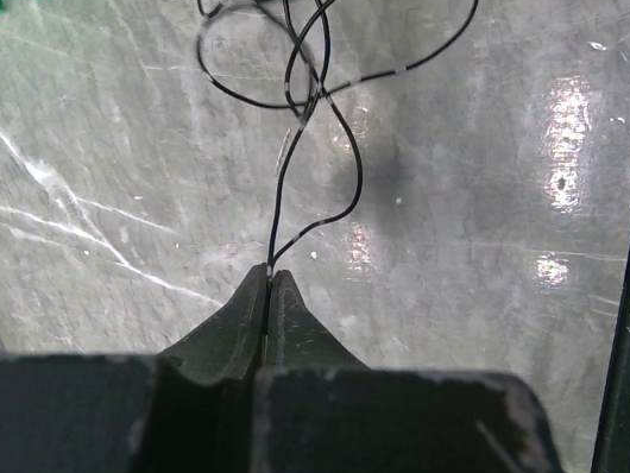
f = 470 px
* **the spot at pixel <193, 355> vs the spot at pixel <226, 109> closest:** the spot at pixel <193, 355>
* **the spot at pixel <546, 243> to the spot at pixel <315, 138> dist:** 0.096 meters
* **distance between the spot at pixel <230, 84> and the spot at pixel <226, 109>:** 0.010 meters
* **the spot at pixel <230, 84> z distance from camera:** 0.187 meters
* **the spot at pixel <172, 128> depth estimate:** 0.201 meters
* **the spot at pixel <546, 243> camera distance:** 0.176 meters
